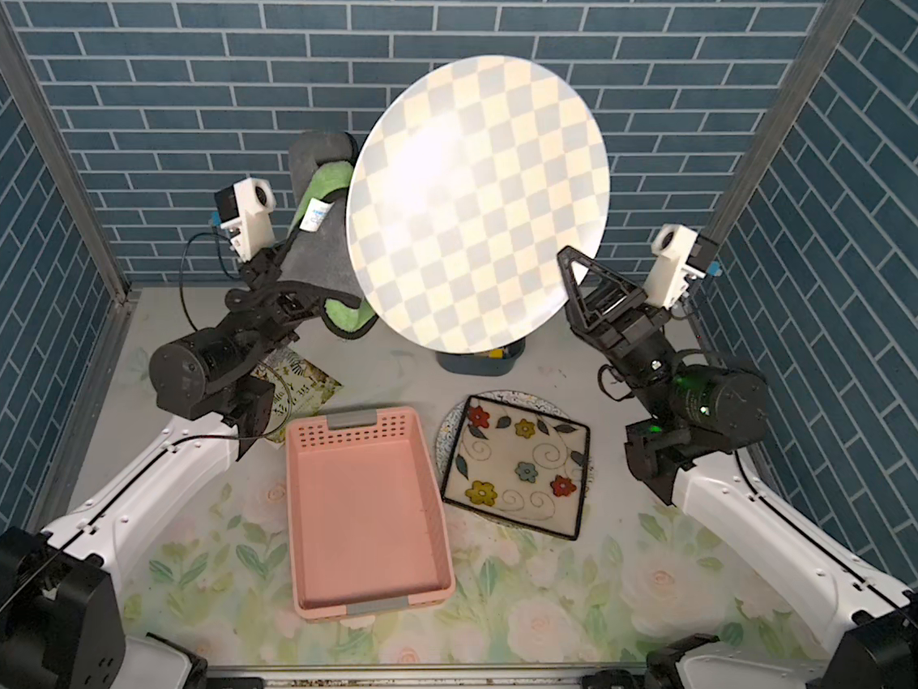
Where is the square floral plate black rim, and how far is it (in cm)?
(527, 468), 95.7 cm
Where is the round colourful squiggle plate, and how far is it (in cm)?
(446, 435), 100.1 cm
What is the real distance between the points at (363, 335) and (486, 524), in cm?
48.8
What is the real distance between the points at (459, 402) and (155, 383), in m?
0.62
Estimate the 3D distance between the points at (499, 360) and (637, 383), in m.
0.50
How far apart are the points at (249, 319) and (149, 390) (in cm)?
61.3
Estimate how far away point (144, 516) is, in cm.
47.5
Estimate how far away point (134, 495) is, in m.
0.48
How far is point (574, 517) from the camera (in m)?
0.89
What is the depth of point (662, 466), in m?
0.58
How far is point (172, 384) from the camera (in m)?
0.51
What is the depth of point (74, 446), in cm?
102.3
